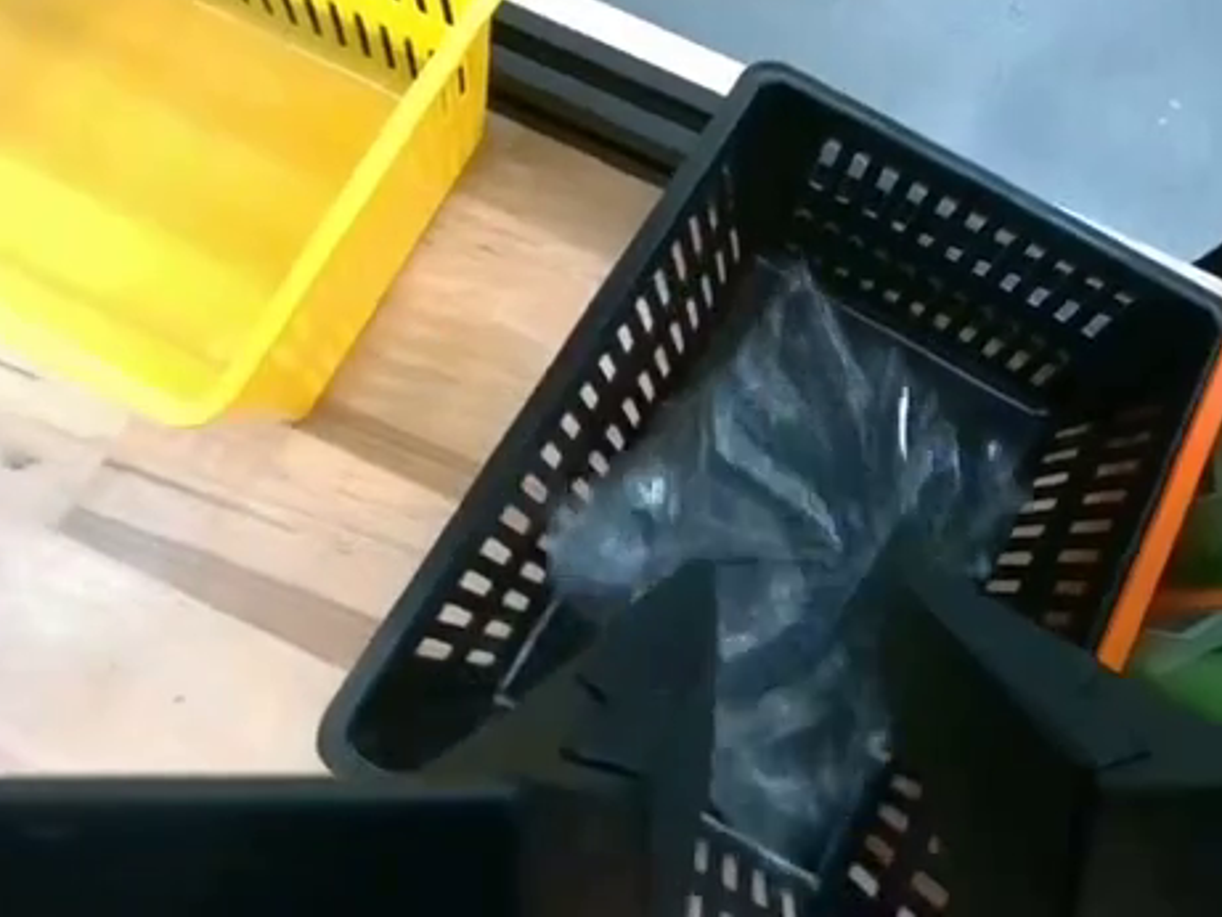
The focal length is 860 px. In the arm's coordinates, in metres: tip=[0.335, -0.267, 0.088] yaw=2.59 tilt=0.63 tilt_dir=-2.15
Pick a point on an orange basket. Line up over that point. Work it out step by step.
Orange basket: pixel (1194, 467)
Where the gripper would land: (772, 624)
Gap right in the picture ≈ 0.076 m
Gap up in the picture ≈ 0.026 m
Picture right, in the arm's axes = (cos(yaw), sin(yaw)) = (cos(2.59), sin(2.59)) = (-0.852, 0.524)
Picture up, in the arm's axes = (-sin(yaw), cos(yaw)) = (-0.524, -0.852)
Move = gap right × picture right + gap up × picture up = 0.076 × (-0.852, 0.524) + 0.026 × (-0.524, -0.852) = (-0.078, 0.018) m
New position = tip + move = (0.335, -0.267) + (-0.078, 0.018) = (0.257, -0.249) m
Distance to move = √((-0.078)² + 0.018²) = 0.080 m
Lined up to begin with (within 0.02 m)? 0.080 ≥ 0.02, so no
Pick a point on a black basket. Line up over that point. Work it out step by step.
Black basket: pixel (661, 308)
Where the gripper would land: (772, 624)
Gap right in the picture ≈ -0.024 m
Gap up in the picture ≈ 0.062 m
Picture right, in the arm's axes = (cos(yaw), sin(yaw)) = (cos(2.59), sin(2.59)) = (-0.852, 0.524)
Picture up, in the arm's axes = (-sin(yaw), cos(yaw)) = (-0.524, -0.852)
Move = gap right × picture right + gap up × picture up = -0.024 × (-0.852, 0.524) + 0.062 × (-0.524, -0.852) = (-0.012, -0.065) m
New position = tip + move = (0.335, -0.267) + (-0.012, -0.065) = (0.323, -0.332) m
Distance to move = √((-0.012)² + (-0.065)²) = 0.066 m
Lined up to begin with (within 0.02 m)? 0.066 ≥ 0.02, so no
